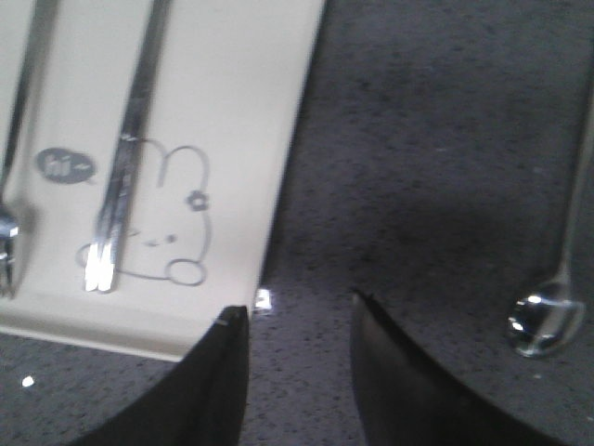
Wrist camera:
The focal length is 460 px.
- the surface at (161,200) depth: 24.3 cm
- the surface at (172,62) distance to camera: 24.1 cm
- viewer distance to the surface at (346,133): 24.4 cm
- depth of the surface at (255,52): 24.2 cm
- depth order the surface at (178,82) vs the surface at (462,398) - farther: The surface at (178,82)
